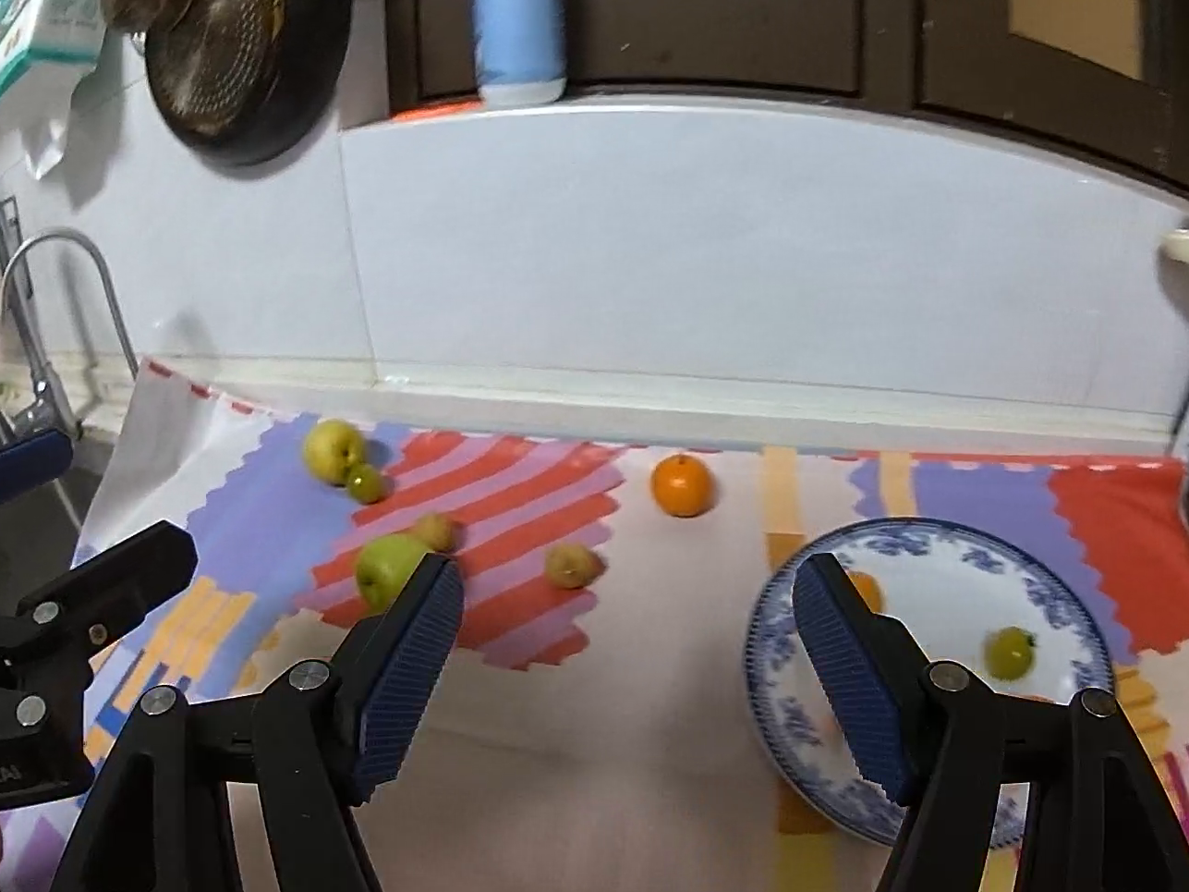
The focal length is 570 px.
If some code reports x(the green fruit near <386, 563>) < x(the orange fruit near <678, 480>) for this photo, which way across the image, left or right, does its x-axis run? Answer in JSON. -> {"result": "right"}
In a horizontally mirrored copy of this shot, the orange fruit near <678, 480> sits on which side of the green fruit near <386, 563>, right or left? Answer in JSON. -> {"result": "left"}
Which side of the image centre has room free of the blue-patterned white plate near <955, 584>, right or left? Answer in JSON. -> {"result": "left"}
